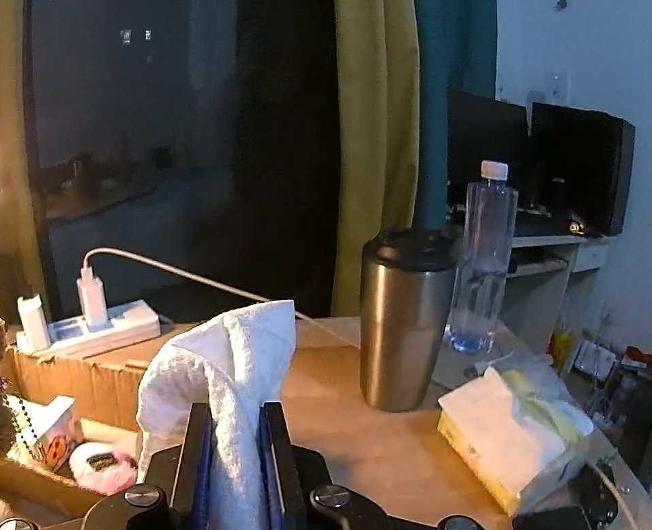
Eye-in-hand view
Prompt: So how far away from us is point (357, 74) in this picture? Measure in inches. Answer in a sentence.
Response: As far as I can tell, point (357, 74) is 33.7 inches from the camera.

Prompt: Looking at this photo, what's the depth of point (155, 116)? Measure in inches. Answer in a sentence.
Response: Point (155, 116) is at a depth of 30.5 inches.

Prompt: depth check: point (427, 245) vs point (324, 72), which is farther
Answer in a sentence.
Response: Of point (427, 245) and point (324, 72), the one with the larger depth is point (324, 72).

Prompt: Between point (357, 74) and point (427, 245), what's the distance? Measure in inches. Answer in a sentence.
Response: A string stretched from point (357, 74) to point (427, 245) would measure 25.2 inches.

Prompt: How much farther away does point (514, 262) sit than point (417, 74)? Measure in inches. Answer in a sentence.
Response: Seen from the camera, point (514, 262) lies further off than point (417, 74) by about 11.0 inches.

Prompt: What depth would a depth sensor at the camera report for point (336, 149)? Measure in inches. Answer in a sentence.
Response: Point (336, 149) is at a depth of 39.3 inches.

